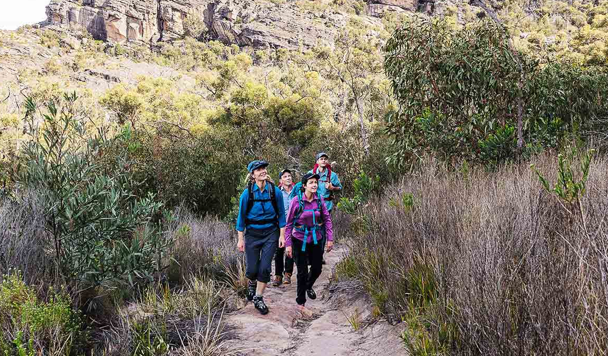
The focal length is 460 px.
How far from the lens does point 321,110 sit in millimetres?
20405

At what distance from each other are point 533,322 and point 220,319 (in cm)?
311

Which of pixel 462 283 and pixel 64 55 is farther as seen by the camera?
pixel 64 55

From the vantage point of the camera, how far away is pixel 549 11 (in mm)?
52565

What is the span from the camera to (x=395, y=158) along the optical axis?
31.2ft

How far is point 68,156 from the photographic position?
16.9 feet

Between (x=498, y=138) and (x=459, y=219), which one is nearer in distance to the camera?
(x=459, y=219)

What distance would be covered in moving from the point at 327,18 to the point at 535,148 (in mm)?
68138

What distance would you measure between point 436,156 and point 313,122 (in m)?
11.4

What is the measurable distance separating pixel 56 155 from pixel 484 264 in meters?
4.46

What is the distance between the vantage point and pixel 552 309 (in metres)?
2.56

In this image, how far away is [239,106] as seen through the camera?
1992cm

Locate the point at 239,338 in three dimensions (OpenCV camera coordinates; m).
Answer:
(-0.68, 1.69, 4.92)

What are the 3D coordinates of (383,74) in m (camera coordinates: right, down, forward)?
(4.67, -6.15, 27.25)

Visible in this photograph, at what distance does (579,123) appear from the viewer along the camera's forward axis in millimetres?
8195

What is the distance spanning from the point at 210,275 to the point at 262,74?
837 inches

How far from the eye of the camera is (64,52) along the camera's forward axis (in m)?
54.8

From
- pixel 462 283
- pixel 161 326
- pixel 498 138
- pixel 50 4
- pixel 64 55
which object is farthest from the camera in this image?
pixel 50 4

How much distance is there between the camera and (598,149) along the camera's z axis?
24.4ft

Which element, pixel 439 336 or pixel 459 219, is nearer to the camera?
pixel 439 336

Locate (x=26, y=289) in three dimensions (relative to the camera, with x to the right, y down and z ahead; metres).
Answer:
(-2.54, 1.02, 4.25)

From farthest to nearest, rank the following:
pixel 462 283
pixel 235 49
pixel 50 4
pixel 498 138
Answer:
pixel 50 4, pixel 235 49, pixel 498 138, pixel 462 283

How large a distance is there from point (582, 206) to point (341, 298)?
354 cm
